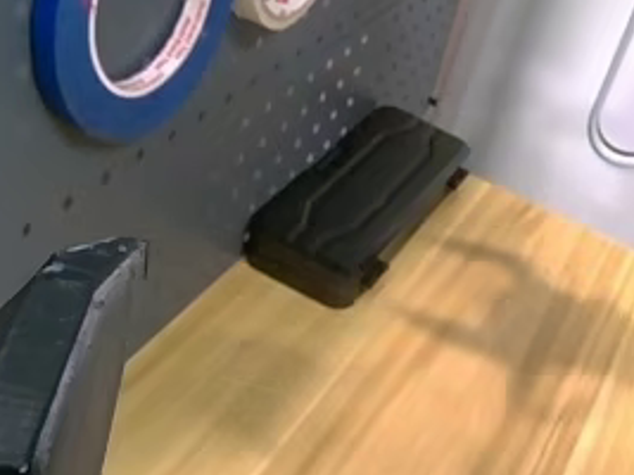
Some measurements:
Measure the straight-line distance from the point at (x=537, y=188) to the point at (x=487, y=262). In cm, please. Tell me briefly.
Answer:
The point at (x=537, y=188) and the point at (x=487, y=262) are 46.8 centimeters apart.
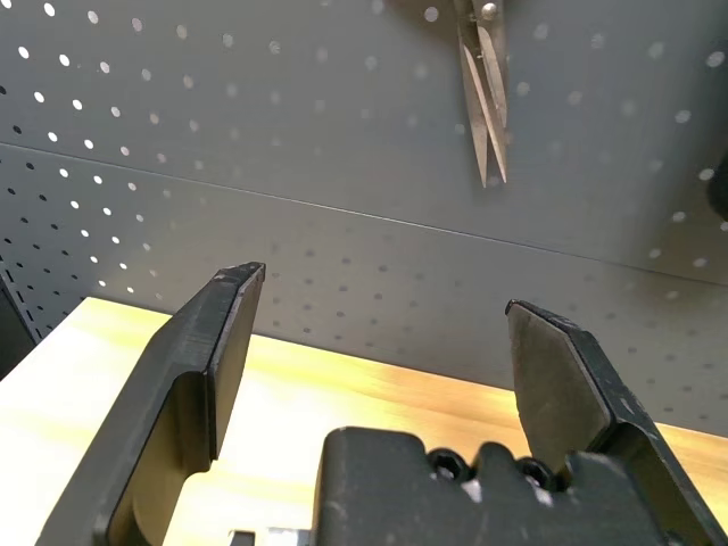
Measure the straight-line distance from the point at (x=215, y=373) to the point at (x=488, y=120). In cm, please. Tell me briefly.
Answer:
The point at (x=215, y=373) and the point at (x=488, y=120) are 17.2 centimeters apart.
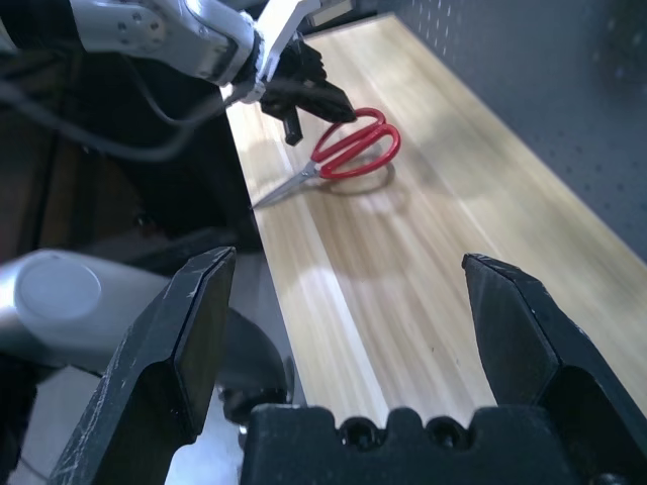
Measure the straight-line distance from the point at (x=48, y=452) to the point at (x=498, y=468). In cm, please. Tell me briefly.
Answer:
The point at (x=48, y=452) and the point at (x=498, y=468) are 115.8 centimeters apart.
